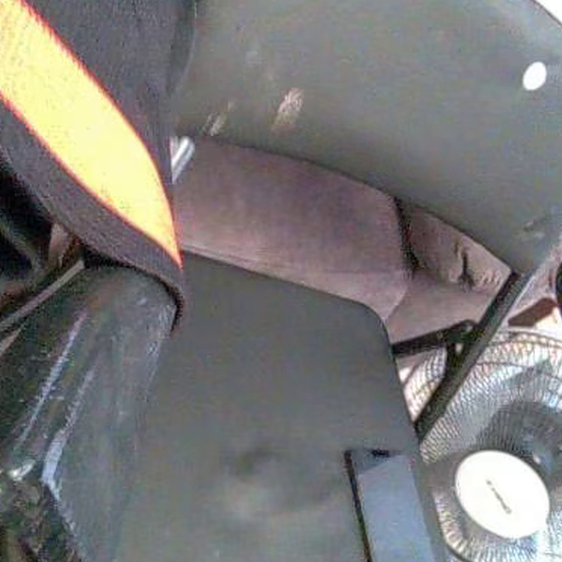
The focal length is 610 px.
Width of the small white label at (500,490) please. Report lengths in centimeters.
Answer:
Close to 13.0 cm.
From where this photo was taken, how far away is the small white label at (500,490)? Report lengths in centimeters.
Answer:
Roughly 77.6 cm from the viewpoint.
